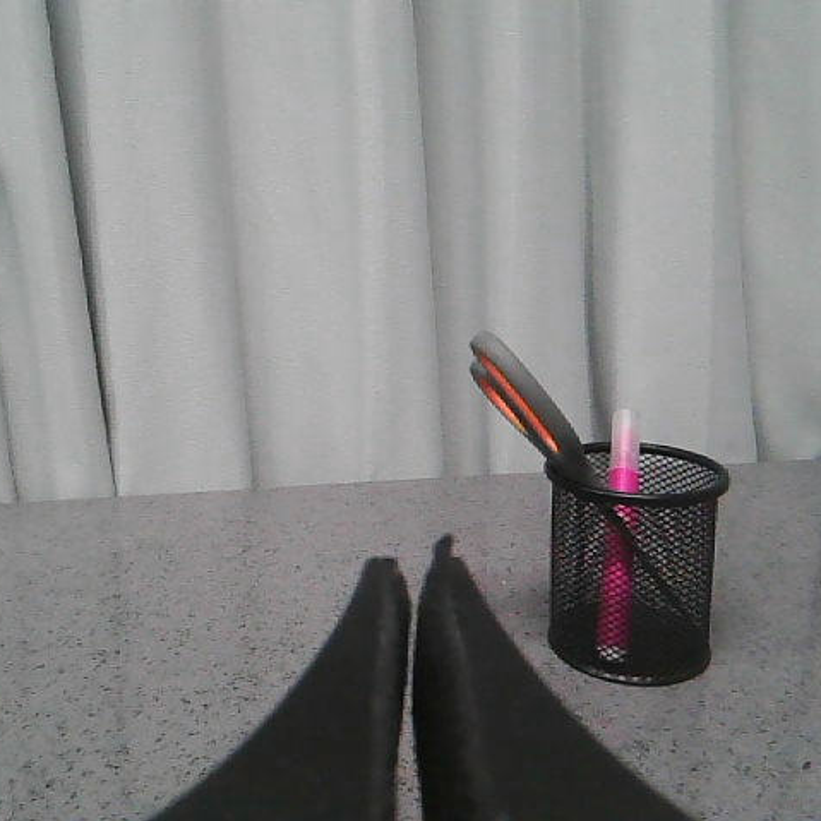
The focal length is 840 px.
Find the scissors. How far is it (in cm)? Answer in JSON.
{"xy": [499, 372], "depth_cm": 38.2}
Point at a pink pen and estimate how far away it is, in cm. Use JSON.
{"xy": [616, 624], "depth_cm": 40.9}
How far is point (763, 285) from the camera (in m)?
0.76
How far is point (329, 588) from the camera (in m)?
0.51
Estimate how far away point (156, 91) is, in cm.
60.5
